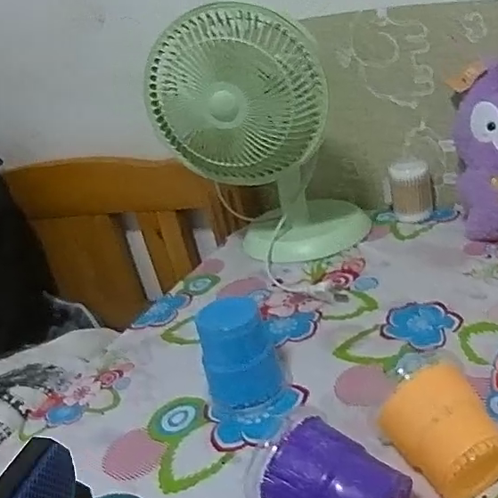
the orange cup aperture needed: 5.8 centimetres
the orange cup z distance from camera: 32.0 centimetres
